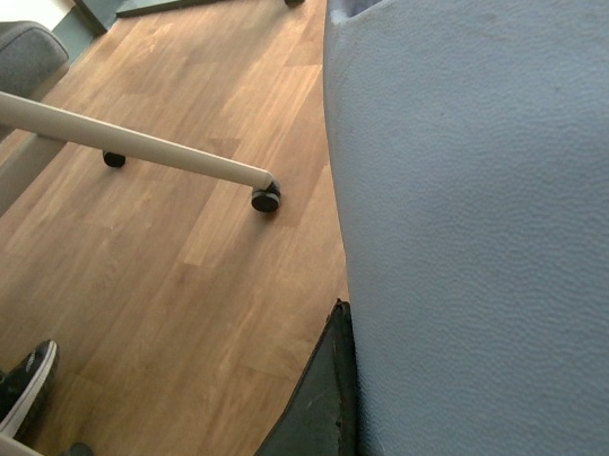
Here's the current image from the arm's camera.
1. How far into the scene is the surface at (298, 266), counting from the camera? Use centimeters. Digits only.
70.6
2. What depth would a depth sensor at the camera report for the surface at (210, 58)? Use centimeters. Digits only.
121.4
3. Please tell me the depth of the black caster seen at (264, 199) as seen from the camera. Use centimeters. Digits only.
76.7
4. Is the surface at (212, 440) nearer the camera than the surface at (354, 84) is?
no
5. Depth to the surface at (310, 185), please. Use centimeters. Digits only.
78.9
6. Please report the distance between the lens and the surface at (171, 435). Use centimeters. Digits only.
64.4
7. How much distance separates the camera from the surface at (234, 389)? Use centimeters. Digits only.
64.1
